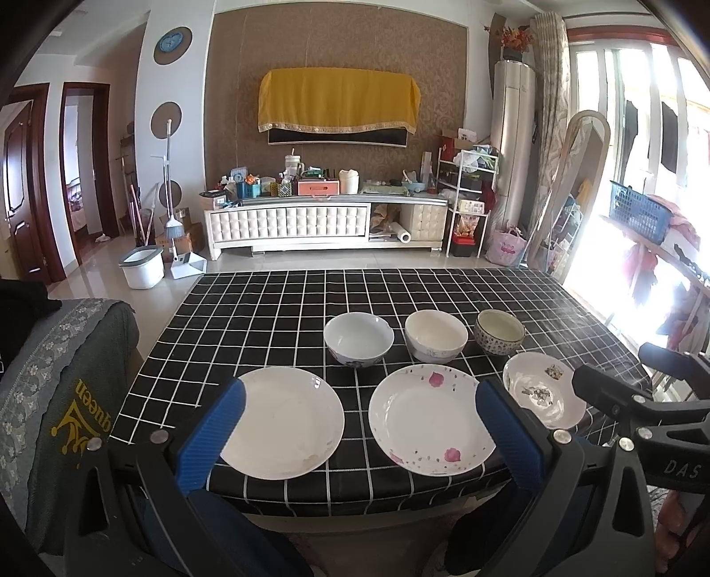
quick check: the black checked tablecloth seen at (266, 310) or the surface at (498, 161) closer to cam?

The black checked tablecloth seen at (266, 310)

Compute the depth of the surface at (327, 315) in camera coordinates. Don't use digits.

Two feet

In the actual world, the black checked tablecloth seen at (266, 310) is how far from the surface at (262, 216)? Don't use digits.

Four feet

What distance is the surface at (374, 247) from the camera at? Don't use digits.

Seven feet

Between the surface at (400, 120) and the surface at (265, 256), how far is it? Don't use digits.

Five feet

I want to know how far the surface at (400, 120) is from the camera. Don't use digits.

Six feet

